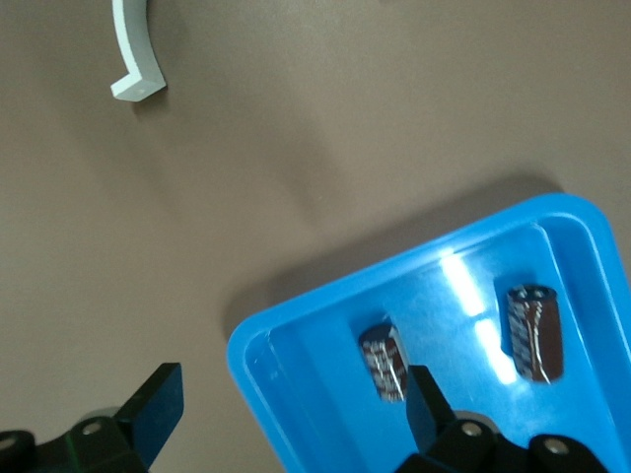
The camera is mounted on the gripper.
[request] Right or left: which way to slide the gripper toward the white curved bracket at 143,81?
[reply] left
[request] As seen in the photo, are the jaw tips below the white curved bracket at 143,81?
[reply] yes
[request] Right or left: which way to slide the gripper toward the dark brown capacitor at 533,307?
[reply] right
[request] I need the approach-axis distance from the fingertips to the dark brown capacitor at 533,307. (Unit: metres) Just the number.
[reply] 0.085
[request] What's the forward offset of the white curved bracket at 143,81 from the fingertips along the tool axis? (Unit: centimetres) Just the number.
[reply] 8.4
